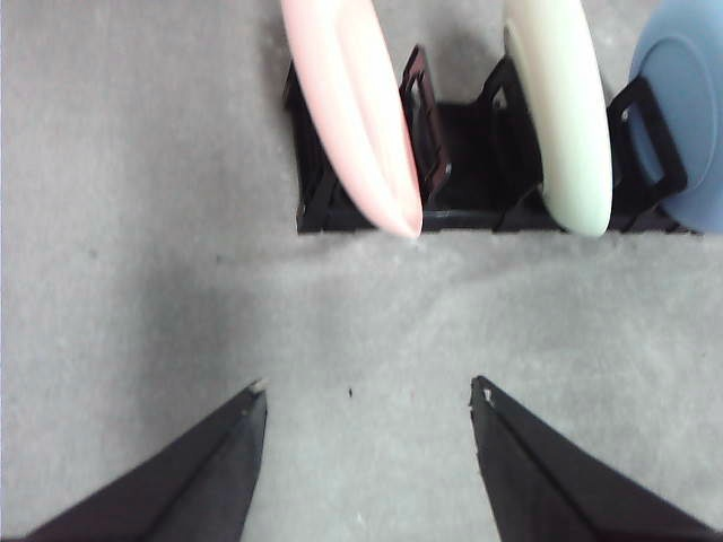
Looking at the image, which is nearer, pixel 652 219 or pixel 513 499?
pixel 513 499

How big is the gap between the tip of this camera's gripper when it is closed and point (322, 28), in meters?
0.184

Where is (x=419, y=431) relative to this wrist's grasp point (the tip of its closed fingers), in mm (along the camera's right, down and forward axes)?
(32, 76, 215)

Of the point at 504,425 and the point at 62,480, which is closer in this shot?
the point at 504,425

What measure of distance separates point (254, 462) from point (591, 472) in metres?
0.068

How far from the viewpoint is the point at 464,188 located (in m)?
0.417

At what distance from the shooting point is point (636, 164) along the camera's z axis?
1.501 ft

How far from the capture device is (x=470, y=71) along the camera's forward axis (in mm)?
484

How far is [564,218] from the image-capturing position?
343 millimetres

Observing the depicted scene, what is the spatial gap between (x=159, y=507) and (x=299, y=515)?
0.816 feet

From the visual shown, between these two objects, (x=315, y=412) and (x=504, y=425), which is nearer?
(x=504, y=425)

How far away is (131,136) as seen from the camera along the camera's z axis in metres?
0.353

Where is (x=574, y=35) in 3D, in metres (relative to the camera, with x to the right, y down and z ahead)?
(0.107, -0.124, 0.271)

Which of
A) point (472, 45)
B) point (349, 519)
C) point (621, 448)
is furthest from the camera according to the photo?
point (472, 45)

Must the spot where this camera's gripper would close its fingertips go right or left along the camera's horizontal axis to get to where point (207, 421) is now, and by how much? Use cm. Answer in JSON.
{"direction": "left", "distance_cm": 3.3}

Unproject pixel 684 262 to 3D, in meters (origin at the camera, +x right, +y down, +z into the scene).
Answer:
(0.288, -0.008, 0.474)

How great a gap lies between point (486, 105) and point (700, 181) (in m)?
0.171

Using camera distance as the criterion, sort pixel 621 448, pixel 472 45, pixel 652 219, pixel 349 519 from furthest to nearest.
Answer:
pixel 472 45
pixel 652 219
pixel 621 448
pixel 349 519

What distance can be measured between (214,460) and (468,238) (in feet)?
1.119

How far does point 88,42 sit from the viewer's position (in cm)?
37.0

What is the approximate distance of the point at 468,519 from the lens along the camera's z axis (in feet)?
1.072

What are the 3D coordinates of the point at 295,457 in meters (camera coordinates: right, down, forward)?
(-0.045, 0.112, 0.309)

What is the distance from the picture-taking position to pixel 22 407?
0.275 metres

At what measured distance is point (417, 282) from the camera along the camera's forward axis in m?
0.380

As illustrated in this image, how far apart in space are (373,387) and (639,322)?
0.242 metres

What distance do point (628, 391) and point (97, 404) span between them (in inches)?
14.52

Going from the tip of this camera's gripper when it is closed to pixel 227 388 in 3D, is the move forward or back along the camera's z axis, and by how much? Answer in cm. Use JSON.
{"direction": "forward", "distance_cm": 18.8}
